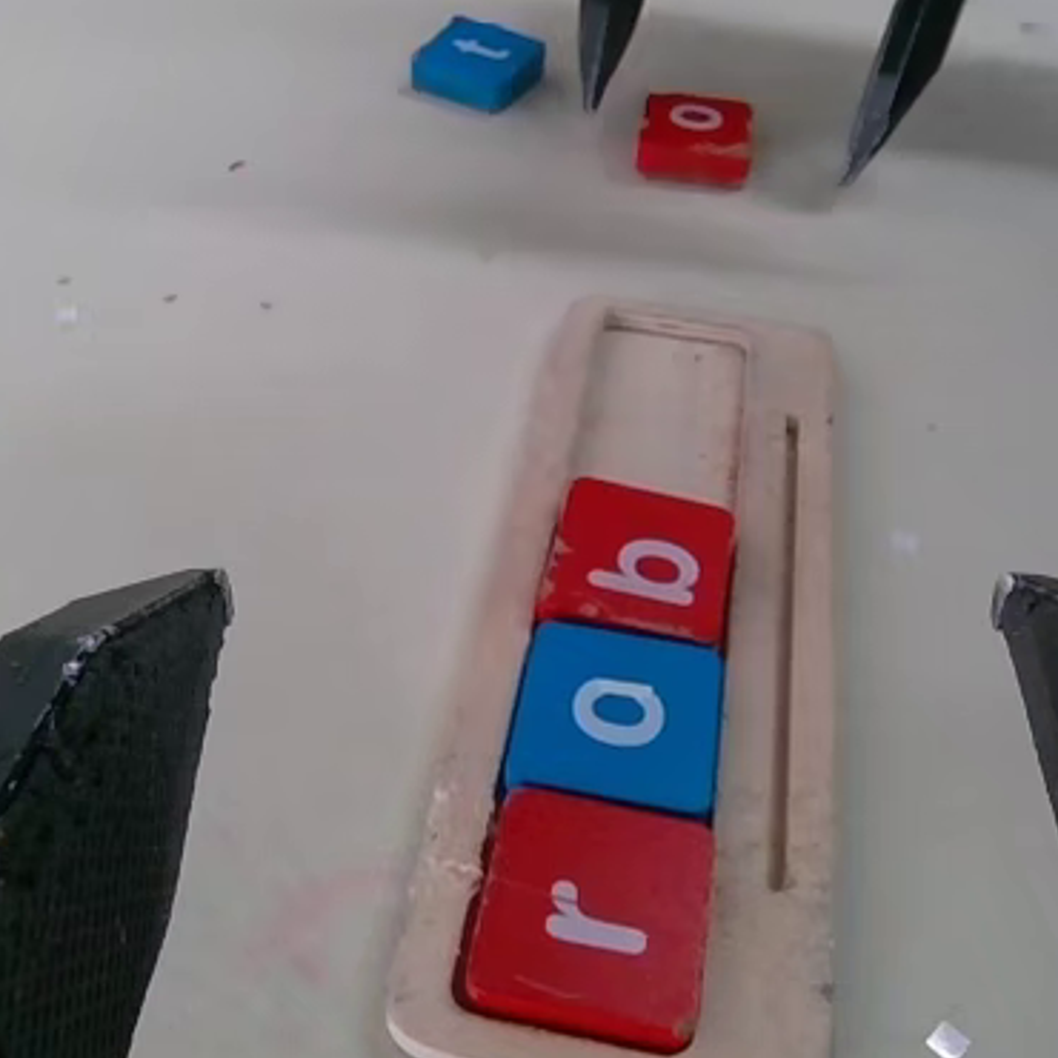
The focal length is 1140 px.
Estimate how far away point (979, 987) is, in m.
0.157
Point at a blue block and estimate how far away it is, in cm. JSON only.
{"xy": [616, 719], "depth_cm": 17.6}
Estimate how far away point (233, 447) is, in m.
0.223
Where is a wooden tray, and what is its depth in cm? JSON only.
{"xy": [679, 404], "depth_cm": 23.5}
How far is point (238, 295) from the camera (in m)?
0.253
